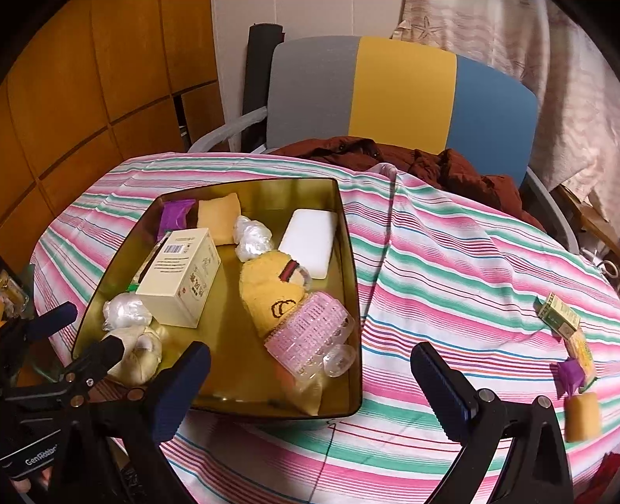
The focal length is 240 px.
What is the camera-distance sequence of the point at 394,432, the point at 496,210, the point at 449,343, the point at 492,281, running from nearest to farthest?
the point at 394,432 < the point at 449,343 < the point at 492,281 < the point at 496,210

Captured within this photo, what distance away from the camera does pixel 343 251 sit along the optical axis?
0.764ft

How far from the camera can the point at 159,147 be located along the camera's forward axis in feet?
2.673

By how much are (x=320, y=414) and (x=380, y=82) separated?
2.914 ft

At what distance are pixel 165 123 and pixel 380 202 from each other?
99.2 cm

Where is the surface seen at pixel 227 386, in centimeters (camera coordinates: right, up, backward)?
(-6.6, -10.5, -16.2)

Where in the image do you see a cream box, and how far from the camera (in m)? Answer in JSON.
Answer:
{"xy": [182, 271], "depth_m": 0.180}

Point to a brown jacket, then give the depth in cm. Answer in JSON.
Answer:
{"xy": [428, 158], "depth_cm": 64.3}

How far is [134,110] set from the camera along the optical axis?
0.618m

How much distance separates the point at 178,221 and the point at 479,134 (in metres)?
0.895

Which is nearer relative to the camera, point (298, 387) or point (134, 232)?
point (298, 387)

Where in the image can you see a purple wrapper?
[569,375]

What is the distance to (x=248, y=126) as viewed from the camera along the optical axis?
789 millimetres

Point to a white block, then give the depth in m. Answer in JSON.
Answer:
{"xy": [311, 240], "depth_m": 0.250}

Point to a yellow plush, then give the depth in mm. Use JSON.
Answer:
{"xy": [268, 291], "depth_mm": 174}

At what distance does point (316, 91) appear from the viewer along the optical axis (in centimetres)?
73.4

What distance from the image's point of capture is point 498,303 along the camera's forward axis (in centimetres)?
21.2

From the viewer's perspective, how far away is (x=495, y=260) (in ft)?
0.817

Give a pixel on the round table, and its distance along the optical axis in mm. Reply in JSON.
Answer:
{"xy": [448, 252], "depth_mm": 266}

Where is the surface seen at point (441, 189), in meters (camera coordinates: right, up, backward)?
(0.340, 0.167, -0.543)

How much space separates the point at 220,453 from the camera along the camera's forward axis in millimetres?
122

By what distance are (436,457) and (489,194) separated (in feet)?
1.493

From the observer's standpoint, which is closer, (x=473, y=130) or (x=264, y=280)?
(x=264, y=280)
